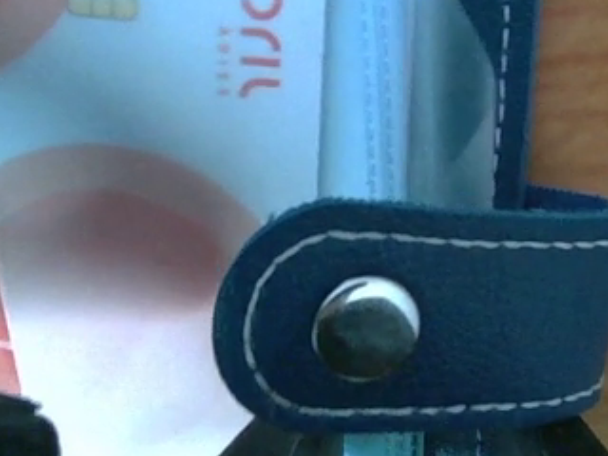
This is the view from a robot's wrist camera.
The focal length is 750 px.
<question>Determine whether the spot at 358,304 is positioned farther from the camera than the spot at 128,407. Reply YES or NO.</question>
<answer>NO.</answer>
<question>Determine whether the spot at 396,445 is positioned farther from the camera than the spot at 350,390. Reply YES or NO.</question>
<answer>YES.</answer>
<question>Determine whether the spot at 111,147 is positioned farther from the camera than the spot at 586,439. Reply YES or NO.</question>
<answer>YES.</answer>
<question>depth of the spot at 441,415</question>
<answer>Approx. 6.9 cm.</answer>
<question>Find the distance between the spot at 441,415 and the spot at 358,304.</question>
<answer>Approx. 1.4 cm.</answer>
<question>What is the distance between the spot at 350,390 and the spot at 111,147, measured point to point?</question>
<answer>Approx. 4.6 cm.</answer>
